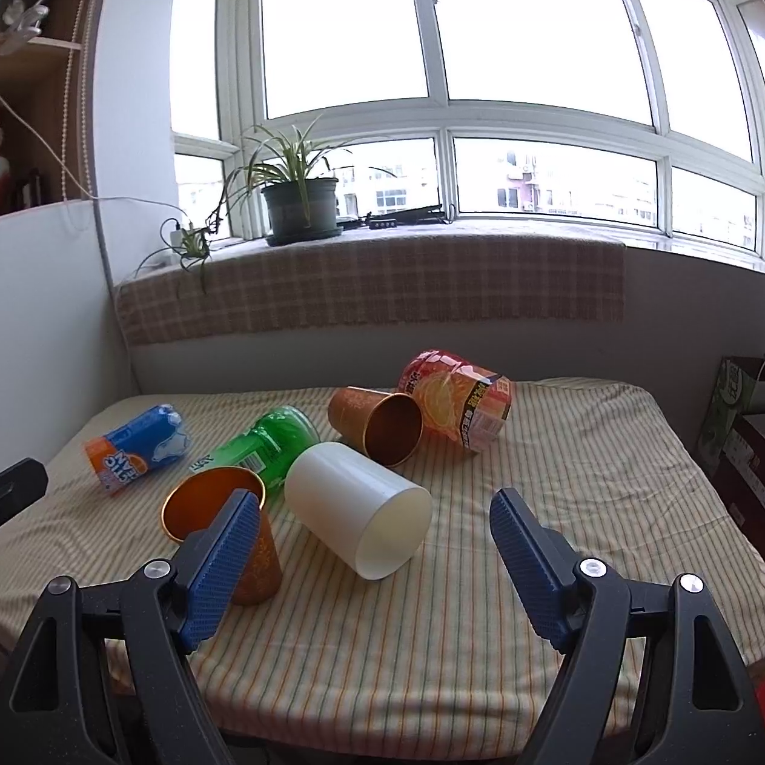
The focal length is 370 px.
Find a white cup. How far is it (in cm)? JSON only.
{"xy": [370, 515], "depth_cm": 21.0}
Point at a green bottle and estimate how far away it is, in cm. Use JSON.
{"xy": [283, 432], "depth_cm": 32.2}
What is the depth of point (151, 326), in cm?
61.0
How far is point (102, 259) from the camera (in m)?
0.551
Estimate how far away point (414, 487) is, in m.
0.231
